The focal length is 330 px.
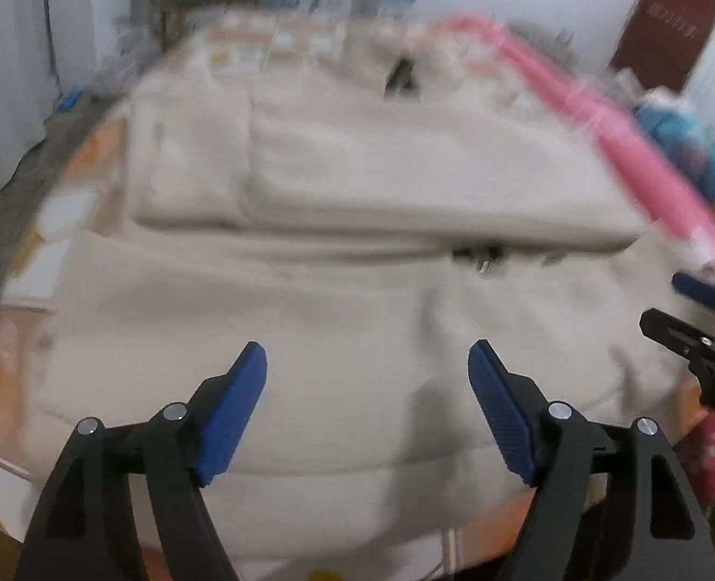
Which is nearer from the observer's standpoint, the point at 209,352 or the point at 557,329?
the point at 209,352

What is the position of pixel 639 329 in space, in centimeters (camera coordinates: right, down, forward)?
(21.7, 3.6, 18.6)

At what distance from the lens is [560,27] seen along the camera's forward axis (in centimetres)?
154.9

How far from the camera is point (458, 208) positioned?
19.5 cm

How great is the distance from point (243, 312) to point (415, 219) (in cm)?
10.6

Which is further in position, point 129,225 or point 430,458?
point 129,225

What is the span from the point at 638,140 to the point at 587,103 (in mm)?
160

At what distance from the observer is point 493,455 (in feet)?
0.442

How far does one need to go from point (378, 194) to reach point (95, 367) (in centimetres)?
17.7

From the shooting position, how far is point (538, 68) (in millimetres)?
468

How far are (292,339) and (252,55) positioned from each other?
0.382 meters

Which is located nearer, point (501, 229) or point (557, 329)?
point (557, 329)

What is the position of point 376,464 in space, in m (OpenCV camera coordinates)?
(0.007, 0.073, 0.124)

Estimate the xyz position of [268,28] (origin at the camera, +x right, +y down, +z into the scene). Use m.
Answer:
(-0.152, -0.423, 0.401)

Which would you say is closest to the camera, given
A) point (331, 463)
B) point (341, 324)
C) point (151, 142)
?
point (331, 463)

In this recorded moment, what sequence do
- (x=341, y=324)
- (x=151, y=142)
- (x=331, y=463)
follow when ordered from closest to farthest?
(x=331, y=463) → (x=341, y=324) → (x=151, y=142)

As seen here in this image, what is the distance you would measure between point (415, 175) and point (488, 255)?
71 millimetres

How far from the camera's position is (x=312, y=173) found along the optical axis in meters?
0.185

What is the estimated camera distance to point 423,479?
12.6 cm

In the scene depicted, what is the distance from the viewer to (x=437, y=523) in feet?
0.391

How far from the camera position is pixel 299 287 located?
15.8 centimetres

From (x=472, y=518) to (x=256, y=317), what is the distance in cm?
13.8

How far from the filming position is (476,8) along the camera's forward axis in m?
1.448
